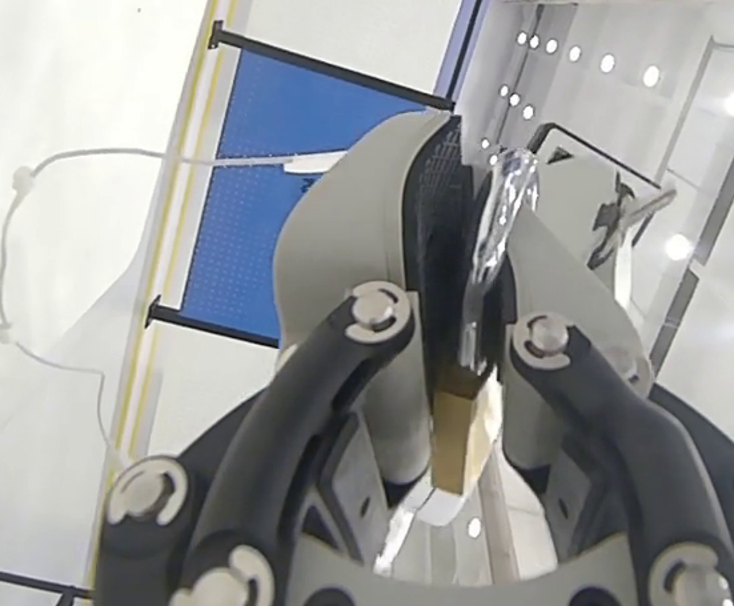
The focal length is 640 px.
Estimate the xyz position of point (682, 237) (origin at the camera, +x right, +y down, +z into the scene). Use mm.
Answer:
(4333, -827, 8255)

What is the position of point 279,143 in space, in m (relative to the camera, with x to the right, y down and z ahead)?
(-0.442, -0.790, 3.196)

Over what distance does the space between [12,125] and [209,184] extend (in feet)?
10.168

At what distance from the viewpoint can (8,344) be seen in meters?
0.468

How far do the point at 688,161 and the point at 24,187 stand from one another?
914.9 cm

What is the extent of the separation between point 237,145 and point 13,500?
1.708m

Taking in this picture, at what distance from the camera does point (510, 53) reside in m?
9.344

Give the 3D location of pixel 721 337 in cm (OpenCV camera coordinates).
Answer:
(444.5, 50.9, 763.9)

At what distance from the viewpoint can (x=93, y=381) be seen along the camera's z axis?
3178mm

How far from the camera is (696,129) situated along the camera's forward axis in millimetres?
7940

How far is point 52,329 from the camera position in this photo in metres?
0.544

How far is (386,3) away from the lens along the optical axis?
2878 mm

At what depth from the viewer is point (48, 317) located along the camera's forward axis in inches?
20.56

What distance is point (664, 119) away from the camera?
841.4 cm

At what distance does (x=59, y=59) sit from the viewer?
0.364 meters

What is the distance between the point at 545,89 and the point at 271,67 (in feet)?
24.923
